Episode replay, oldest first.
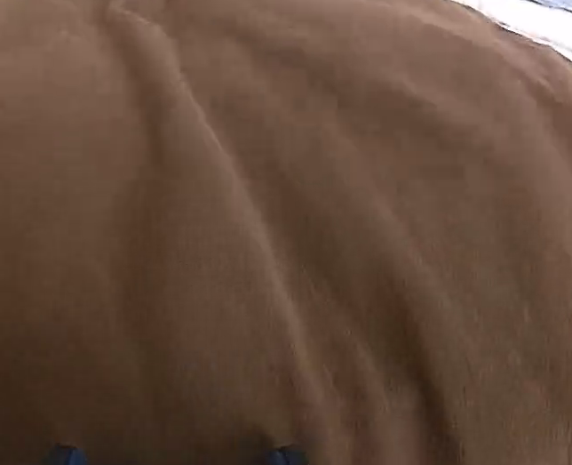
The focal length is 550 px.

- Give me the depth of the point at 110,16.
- Roughly 23.7 centimeters
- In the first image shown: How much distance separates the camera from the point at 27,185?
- Roughly 16.5 centimeters
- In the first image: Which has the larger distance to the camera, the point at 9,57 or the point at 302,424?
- The point at 9,57
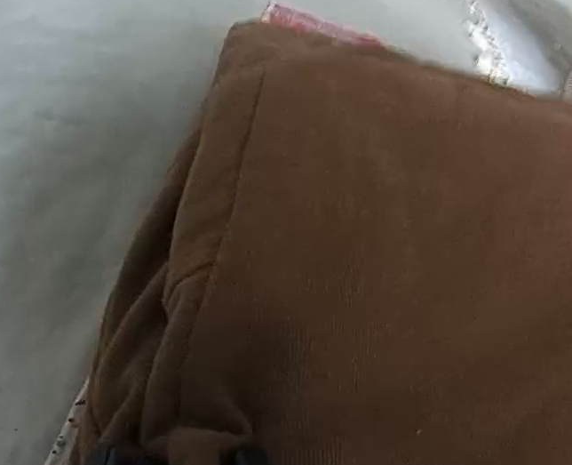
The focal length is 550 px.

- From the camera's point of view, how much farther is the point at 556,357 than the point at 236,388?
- Roughly 3.0 centimeters
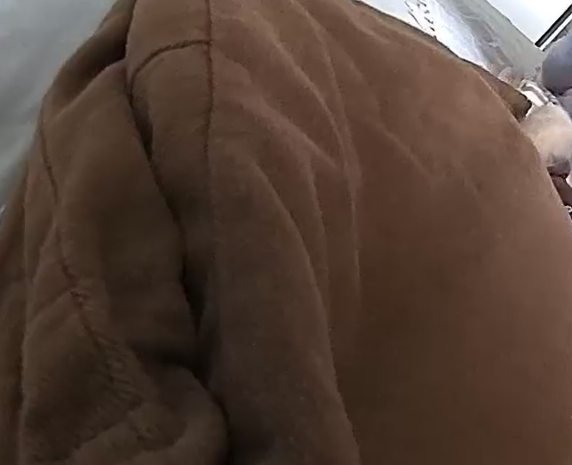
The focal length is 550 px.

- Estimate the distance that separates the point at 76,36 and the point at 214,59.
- Roughly 15.7 centimeters
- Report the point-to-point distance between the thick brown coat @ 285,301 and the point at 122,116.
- Roughly 5.8 centimeters
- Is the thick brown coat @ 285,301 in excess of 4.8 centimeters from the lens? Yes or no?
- Yes
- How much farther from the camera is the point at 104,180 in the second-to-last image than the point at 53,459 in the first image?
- 15.3 centimeters
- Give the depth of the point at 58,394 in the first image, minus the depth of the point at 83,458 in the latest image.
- 5.7 centimeters
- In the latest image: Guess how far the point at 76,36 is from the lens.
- Roughly 24.4 centimeters
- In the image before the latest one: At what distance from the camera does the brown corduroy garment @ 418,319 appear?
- Roughly 15.6 centimeters
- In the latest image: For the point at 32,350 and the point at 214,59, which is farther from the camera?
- The point at 214,59
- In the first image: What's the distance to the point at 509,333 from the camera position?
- Roughly 17.2 centimeters
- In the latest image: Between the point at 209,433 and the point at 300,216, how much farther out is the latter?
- Roughly 3.2 centimeters
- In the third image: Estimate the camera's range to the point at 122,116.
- Roughly 11.7 centimeters
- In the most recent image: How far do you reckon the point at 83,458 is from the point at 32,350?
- Roughly 2.1 centimeters
